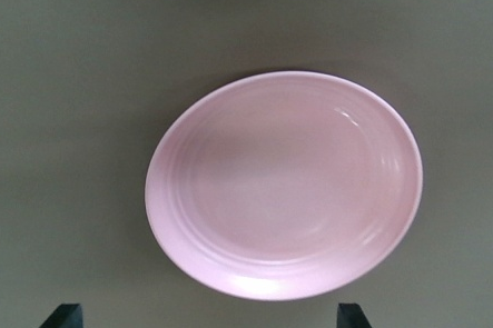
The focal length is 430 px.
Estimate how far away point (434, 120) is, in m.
0.310
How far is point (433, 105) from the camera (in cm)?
30.4
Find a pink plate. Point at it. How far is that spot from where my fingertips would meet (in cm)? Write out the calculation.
Where the fingertips would meet: at (211, 313), depth ≈ 16.4 cm
Pink plate: at (285, 181), depth ≈ 32.9 cm
Ahead = object depth - fingertip depth = 32.9 - 16.4 = 16.5 cm
Right of the fingertips ≈ 4.6 cm
Down from the fingertips ≈ -3.8 cm
Distance = √(ahead² + right² + down²) = √(16.5² + 4.6² + (-3.8)²) = 17.5 cm
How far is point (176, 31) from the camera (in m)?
0.273
